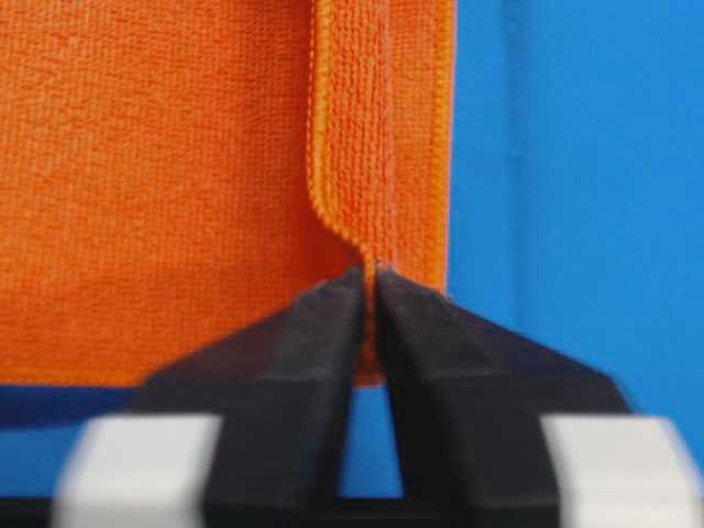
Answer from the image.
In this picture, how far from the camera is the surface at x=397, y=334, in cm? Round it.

From the viewpoint of this photo, the surface at x=397, y=334 is 12 centimeters away.

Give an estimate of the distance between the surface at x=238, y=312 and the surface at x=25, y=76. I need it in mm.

The straight-line distance between the surface at x=238, y=312 and the surface at x=25, y=76 is 89 millimeters.

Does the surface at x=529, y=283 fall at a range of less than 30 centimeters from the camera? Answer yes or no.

Yes

